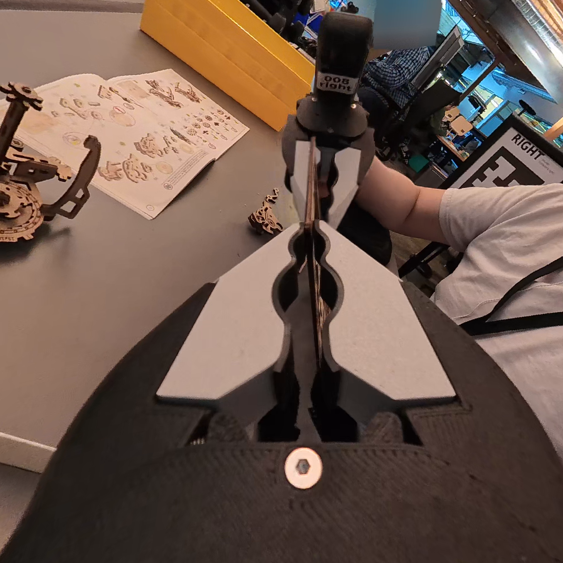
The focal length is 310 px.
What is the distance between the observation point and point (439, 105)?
1.941m

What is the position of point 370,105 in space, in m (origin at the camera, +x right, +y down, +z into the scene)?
(0.614, -1.209, 1.964)

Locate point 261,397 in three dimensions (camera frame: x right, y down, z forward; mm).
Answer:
(-4, 25, 74)

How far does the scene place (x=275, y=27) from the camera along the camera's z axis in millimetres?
942

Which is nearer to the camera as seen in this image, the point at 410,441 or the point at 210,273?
the point at 410,441

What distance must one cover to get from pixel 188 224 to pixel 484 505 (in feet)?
0.944

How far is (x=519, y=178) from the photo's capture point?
0.687 m

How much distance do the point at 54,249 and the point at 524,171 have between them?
2.999 feet

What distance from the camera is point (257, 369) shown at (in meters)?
0.073

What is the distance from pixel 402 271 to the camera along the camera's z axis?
98.4 cm

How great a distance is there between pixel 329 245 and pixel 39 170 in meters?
0.212

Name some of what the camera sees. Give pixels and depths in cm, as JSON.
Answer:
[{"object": "grey tabletop", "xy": [95, 302], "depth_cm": 21.1}, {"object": "yellow bin", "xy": [219, 42], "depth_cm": 46.9}, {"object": "wooden parts sheet", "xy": [313, 186], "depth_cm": 15.9}, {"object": "open instruction sheet", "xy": [167, 138], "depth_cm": 32.6}]

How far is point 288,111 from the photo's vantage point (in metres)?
0.526

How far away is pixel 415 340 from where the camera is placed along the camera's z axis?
75 mm

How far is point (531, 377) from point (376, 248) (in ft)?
0.794

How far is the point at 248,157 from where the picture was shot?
44.0cm

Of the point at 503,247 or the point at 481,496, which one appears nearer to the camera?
the point at 481,496

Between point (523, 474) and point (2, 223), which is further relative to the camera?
point (2, 223)
